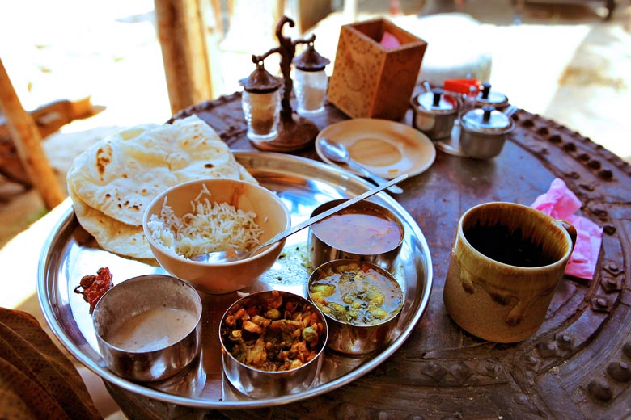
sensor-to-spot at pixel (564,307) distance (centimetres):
57
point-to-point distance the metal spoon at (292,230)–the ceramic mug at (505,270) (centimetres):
17
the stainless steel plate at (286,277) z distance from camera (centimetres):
59
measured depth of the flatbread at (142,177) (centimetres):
67
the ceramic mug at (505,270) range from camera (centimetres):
49
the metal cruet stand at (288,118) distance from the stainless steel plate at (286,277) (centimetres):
23
